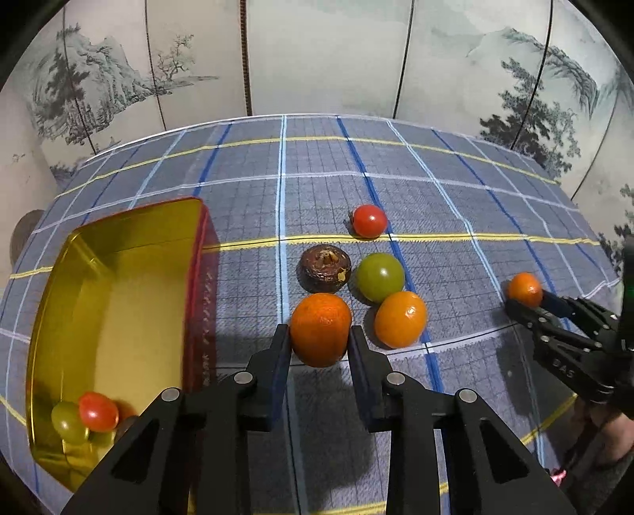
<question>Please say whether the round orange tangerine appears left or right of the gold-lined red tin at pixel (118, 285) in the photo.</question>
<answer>Right.</answer>
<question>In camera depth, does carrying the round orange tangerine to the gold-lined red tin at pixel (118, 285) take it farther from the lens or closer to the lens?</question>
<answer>Farther.</answer>
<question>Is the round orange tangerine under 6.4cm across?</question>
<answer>Yes.</answer>
